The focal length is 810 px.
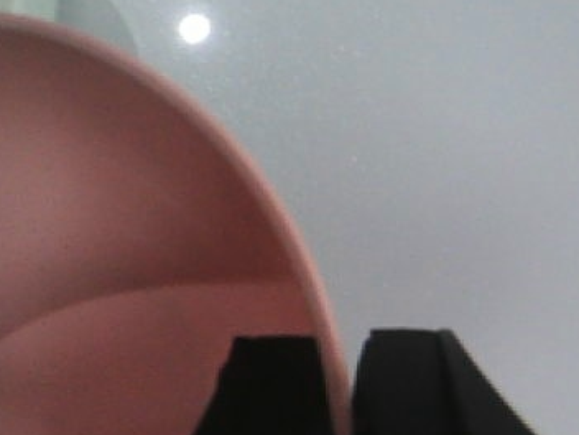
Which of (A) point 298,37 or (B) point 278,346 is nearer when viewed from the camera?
(B) point 278,346

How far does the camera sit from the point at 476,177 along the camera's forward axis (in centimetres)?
28.5

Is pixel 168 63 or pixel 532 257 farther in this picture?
pixel 168 63

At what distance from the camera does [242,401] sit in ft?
0.32

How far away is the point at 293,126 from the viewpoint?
0.30 meters

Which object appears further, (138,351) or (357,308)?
(357,308)

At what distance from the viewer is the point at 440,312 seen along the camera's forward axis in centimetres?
27.7

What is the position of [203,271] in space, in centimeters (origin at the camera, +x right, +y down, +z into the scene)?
(-1.6, 1.0, 15.6)

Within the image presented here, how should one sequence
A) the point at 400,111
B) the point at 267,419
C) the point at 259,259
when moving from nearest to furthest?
the point at 267,419 < the point at 259,259 < the point at 400,111

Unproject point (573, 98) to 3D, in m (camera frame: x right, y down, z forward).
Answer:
(0.102, -0.043, 0.286)

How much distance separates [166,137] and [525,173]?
0.18m

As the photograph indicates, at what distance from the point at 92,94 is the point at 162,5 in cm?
19.4

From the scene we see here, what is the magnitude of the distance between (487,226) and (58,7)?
7.42 inches

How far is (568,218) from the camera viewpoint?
0.910 ft

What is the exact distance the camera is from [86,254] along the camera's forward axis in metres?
0.16

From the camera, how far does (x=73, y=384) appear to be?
163mm

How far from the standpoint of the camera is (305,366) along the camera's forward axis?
103mm

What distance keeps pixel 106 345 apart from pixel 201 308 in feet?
0.07

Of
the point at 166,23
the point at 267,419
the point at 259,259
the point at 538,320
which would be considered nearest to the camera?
the point at 267,419

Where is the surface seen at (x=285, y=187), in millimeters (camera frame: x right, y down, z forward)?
(-1, -11, 294)

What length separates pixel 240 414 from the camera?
0.09 meters

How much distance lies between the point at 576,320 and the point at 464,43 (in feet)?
0.35

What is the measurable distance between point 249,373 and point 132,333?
0.07 metres
